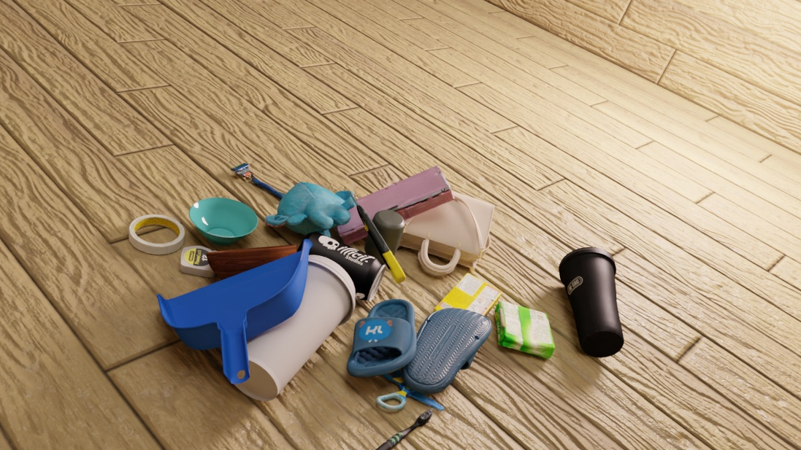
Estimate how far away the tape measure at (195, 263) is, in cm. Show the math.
Edge pixels: (180, 269), (212, 269)
Real size across the line of sight ≈ 5.6 cm
Size in pixels = 212 - 180 = 32 px
Focal length ≈ 670 px
Distance = focal length × real size / size in pixels = 670 × 5.6 / 32 = 117.2 cm
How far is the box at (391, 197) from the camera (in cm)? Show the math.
Edge pixels: (335, 229), (446, 180)
Real size across the line of sight ≈ 23.5 cm
Size in pixels = √((446 - 335)² + (229 - 180)²) = 121 px
Distance = focal length × real size / size in pixels = 670 × 23.5 / 121 = 130.1 cm
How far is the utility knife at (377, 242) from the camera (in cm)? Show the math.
Edge pixels: (355, 201), (402, 282)
Real size across the line of sight ≈ 16.5 cm
Size in pixels = √((402 - 355)² + (282 - 201)²) = 94 px
Distance = focal length × real size / size in pixels = 670 × 16.5 / 94 = 117.6 cm
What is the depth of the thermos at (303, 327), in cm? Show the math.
Edge pixels: (340, 266), (249, 397)
Real size across the line of sight ≈ 23.7 cm
Size in pixels = √((340 - 249)² + (397 - 266)²) = 160 px
Distance = focal length × real size / size in pixels = 670 × 23.7 / 160 = 99.2 cm
